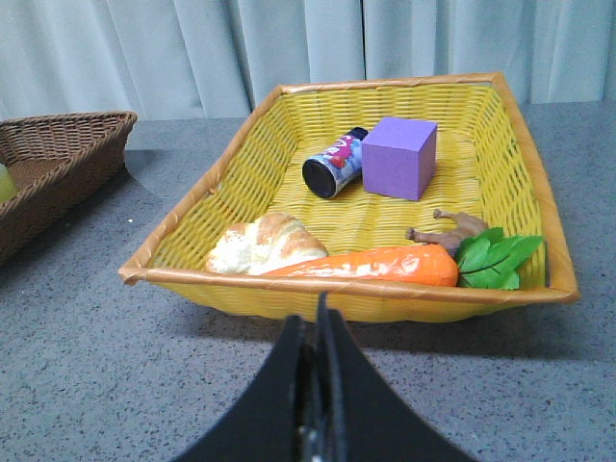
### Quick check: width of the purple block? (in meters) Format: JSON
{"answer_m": 0.08}

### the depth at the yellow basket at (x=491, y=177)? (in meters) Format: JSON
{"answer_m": 0.46}

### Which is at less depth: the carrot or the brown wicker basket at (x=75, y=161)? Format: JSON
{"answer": "carrot"}

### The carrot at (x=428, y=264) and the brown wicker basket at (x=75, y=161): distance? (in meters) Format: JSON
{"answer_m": 0.40}

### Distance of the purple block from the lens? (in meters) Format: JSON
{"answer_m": 0.45}

